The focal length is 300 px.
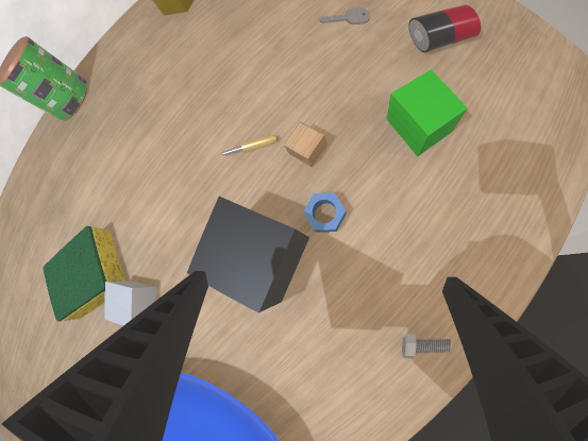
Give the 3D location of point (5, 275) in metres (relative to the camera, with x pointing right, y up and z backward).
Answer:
(-0.448, -0.092, -0.302)

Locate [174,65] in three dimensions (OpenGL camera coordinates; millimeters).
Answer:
(-131, 166, -273)

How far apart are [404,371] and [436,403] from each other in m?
0.040

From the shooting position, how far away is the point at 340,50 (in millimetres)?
235

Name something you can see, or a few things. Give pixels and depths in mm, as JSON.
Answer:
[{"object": "plug", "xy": [253, 145], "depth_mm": 229}, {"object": "cube", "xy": [248, 255], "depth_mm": 169}, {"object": "bolt", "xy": [423, 345], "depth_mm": 177}, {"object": "nut", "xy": [316, 204], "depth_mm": 209}, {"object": "bowl", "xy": [215, 428], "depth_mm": 204}, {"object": "block", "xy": [305, 143], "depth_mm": 204}]

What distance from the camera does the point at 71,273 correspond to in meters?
0.224

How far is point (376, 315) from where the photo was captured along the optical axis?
19.8 centimetres

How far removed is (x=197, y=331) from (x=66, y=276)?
14.4cm

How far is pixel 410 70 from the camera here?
0.717 ft

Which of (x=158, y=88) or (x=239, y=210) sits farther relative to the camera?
(x=158, y=88)

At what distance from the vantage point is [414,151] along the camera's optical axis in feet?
0.678

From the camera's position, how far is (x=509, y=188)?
0.617 ft

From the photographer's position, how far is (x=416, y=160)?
8.17 inches

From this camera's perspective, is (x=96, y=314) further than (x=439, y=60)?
Yes

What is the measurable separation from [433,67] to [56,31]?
1.920 feet

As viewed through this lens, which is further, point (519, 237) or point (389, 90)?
point (389, 90)

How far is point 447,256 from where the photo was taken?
19.3cm

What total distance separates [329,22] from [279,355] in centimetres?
29.8
